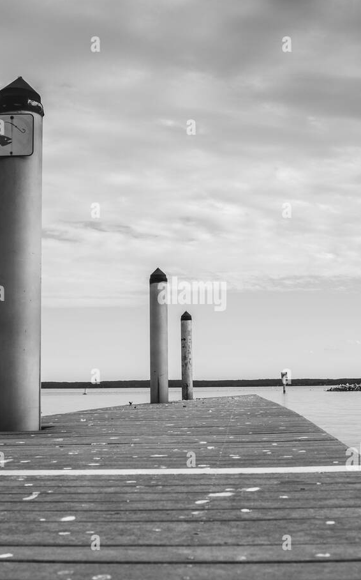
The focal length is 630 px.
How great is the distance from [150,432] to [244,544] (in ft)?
15.1

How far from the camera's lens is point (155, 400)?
15527 mm

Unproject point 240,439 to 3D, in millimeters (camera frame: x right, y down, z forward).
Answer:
(609, 1508, 6253)

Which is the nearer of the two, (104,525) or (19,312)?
(104,525)

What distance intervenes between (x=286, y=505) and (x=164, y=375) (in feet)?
40.2

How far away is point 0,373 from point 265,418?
405cm

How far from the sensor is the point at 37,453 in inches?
203

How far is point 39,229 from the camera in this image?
723 cm

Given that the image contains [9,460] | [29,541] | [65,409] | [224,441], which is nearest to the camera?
[29,541]

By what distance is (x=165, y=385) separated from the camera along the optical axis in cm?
1558

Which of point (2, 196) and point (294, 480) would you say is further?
point (2, 196)

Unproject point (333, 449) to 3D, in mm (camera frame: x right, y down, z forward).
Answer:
(1308, 1359, 5254)

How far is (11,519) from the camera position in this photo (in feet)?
9.79

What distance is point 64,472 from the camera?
4231 millimetres

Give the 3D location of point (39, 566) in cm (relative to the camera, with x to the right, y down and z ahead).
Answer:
(-53, 104, 232)

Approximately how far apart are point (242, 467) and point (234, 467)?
0.07 m

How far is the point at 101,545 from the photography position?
8.44ft

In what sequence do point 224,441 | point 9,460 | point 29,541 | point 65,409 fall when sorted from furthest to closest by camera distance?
1. point 65,409
2. point 224,441
3. point 9,460
4. point 29,541

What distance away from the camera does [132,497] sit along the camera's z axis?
344cm

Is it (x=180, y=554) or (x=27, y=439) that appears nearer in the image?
(x=180, y=554)

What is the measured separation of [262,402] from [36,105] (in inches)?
388

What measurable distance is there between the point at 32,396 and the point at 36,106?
10.9 ft

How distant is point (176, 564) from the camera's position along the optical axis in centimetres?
231
